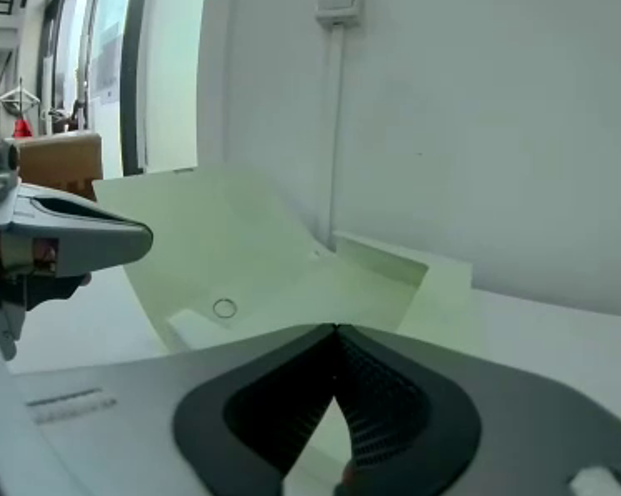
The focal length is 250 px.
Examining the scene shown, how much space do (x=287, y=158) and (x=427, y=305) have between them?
1.366 feet

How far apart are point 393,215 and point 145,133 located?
1442 millimetres

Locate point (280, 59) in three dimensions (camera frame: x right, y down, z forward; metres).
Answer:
(-0.074, -0.399, 0.444)

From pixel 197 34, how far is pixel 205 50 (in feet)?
2.01

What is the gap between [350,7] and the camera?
324mm

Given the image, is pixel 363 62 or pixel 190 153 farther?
pixel 190 153

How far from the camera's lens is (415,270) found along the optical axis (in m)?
0.37

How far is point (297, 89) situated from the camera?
0.46 meters

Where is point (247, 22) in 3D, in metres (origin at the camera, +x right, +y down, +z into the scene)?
(-0.163, -0.509, 0.434)

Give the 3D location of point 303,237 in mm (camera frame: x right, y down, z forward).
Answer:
(-14, -21, 504)

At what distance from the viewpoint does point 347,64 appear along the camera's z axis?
39.9cm

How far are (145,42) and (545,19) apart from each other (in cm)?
169.6

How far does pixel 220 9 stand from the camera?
42.5 cm

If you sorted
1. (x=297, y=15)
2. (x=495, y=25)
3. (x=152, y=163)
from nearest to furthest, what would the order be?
1. (x=495, y=25)
2. (x=297, y=15)
3. (x=152, y=163)

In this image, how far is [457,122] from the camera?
360mm

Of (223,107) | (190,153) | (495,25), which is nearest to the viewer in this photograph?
(495,25)

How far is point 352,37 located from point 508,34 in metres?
0.29

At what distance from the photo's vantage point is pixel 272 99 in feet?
1.60

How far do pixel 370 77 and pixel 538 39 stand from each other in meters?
0.33

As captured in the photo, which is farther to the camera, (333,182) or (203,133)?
(203,133)

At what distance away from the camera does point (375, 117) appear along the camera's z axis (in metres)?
0.42

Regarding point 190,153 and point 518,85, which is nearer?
point 518,85

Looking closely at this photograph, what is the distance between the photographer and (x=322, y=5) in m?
0.34
